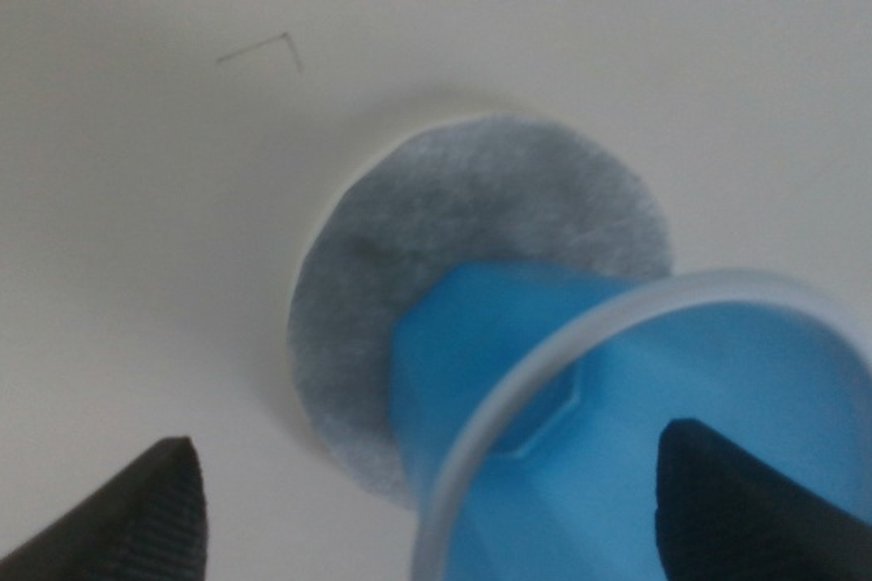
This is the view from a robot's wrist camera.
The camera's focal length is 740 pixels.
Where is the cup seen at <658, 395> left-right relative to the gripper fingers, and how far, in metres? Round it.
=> right: 0.06 m
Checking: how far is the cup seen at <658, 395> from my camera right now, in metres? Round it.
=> 0.19 m
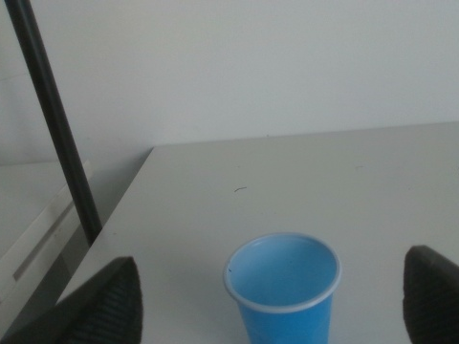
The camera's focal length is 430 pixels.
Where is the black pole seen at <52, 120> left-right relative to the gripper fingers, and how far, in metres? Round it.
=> left: 0.22 m
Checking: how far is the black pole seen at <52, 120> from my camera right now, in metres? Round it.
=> 0.45 m
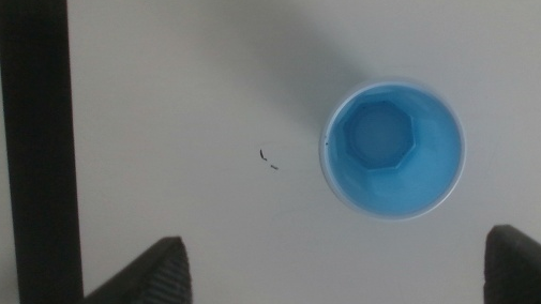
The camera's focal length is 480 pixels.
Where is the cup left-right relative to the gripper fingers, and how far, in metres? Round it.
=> right: 0.04 m
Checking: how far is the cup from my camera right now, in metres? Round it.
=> 0.31 m
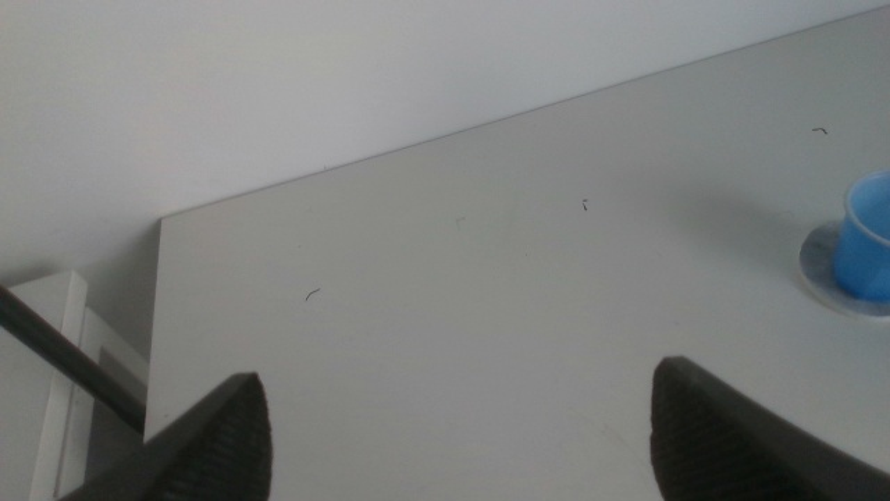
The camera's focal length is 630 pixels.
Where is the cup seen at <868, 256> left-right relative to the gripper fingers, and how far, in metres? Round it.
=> right: 0.28 m
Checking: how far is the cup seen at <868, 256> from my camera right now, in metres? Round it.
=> 0.42 m
